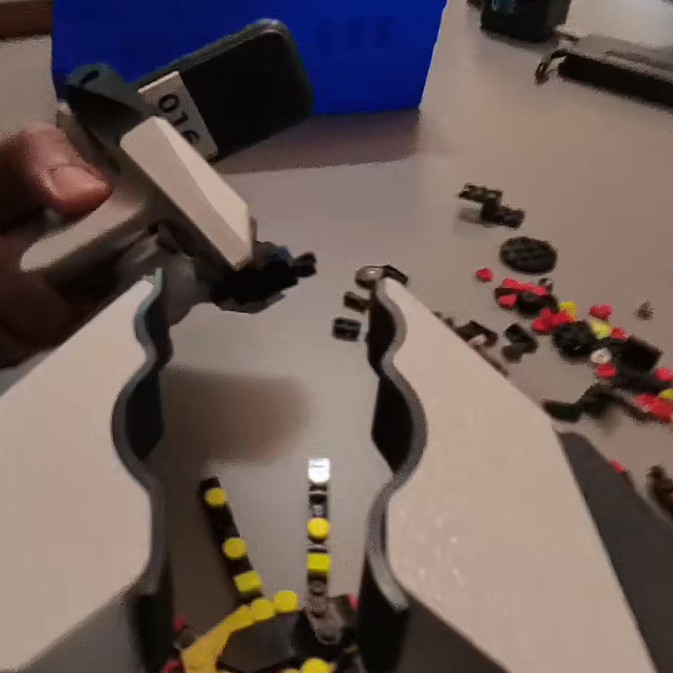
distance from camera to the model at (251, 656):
203 millimeters
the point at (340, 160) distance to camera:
497 millimeters
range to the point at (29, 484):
79 millimeters
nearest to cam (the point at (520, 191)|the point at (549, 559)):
the point at (549, 559)
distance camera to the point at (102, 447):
85 millimeters
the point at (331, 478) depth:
283 millimeters
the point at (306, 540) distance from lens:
260 millimeters
